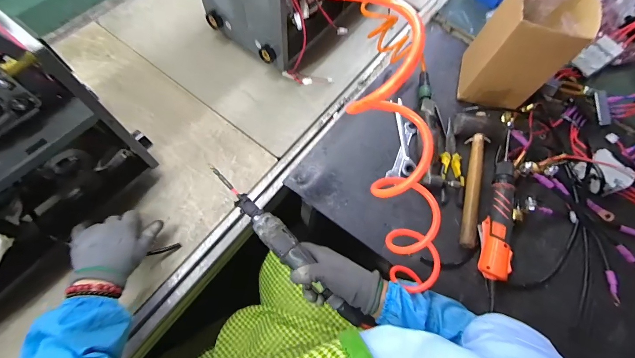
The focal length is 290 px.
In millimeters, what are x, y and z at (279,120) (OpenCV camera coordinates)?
(-87, -133, 667)

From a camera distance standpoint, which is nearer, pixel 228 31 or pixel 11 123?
pixel 11 123

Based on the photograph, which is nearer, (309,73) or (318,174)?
(318,174)

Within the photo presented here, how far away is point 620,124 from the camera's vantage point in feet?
2.331

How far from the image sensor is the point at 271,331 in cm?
59.9

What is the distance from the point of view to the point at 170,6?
2.489 feet

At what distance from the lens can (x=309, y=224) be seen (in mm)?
747

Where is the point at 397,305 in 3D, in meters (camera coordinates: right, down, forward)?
(0.112, 0.178, 0.408)

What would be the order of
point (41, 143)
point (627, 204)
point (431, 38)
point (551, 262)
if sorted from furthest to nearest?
point (431, 38), point (627, 204), point (551, 262), point (41, 143)

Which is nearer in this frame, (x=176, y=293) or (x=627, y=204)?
(x=176, y=293)

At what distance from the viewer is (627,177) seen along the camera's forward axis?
0.576 m

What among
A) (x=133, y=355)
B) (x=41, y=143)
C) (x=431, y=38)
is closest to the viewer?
(x=41, y=143)

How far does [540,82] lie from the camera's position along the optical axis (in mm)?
592

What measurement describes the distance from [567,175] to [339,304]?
0.569 metres

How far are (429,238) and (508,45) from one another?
1.416ft

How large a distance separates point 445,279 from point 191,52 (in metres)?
0.783

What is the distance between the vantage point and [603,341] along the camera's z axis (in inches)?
20.40

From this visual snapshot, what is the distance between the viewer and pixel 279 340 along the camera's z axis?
577 millimetres

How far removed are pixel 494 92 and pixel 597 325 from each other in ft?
1.577

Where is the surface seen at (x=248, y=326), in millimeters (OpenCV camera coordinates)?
(-152, 325, 641)

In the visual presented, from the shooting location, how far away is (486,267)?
521 mm

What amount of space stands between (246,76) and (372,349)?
0.651 m

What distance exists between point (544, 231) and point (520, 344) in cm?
41.5
